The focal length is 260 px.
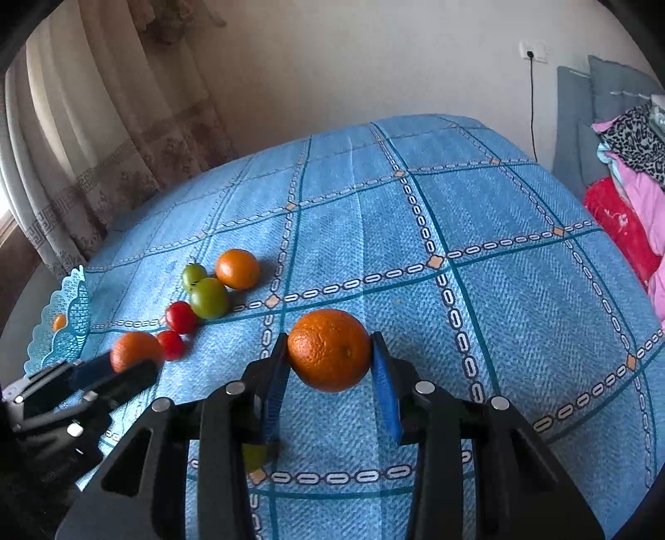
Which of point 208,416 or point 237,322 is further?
point 237,322

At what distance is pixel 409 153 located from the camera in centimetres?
28.5

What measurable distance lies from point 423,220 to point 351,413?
160 mm

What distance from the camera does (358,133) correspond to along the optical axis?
1.299 feet

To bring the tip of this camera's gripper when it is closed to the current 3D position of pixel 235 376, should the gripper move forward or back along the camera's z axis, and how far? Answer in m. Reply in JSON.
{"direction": "forward", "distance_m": 0.030}

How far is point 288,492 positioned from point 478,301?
0.521 feet

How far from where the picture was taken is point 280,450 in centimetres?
11.9

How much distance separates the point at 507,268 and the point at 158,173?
84.7cm

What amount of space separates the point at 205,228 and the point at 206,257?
6.6 cm

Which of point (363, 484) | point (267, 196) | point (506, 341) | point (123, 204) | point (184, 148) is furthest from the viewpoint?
point (184, 148)

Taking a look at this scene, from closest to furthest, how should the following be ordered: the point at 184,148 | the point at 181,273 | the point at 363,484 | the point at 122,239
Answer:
the point at 363,484
the point at 181,273
the point at 122,239
the point at 184,148

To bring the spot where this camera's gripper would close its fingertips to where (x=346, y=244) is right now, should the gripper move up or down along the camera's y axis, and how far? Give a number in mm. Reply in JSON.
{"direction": "up", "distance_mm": 62}

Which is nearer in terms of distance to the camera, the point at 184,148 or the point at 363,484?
the point at 363,484

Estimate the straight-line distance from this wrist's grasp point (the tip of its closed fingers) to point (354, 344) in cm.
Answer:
2.7

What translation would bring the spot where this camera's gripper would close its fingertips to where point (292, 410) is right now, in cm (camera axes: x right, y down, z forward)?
(-2.4, 4.3, 0.5)

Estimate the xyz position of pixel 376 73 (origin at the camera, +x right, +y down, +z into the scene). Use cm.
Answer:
(18.4, -81.4, 79.1)

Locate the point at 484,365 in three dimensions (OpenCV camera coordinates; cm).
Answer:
(8.5, 5.0, 11.7)

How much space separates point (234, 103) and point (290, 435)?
3.927 ft

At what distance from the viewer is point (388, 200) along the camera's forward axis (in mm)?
234

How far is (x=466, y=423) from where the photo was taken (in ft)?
0.20

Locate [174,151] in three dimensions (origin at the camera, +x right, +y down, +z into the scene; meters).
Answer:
(-0.515, -0.406, 0.662)

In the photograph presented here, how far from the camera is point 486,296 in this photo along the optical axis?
0.465ft

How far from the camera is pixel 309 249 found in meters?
0.23

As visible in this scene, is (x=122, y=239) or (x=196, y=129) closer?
(x=122, y=239)

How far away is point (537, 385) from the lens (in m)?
0.10

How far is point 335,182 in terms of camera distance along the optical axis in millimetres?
289

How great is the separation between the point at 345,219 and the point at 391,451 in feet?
0.64
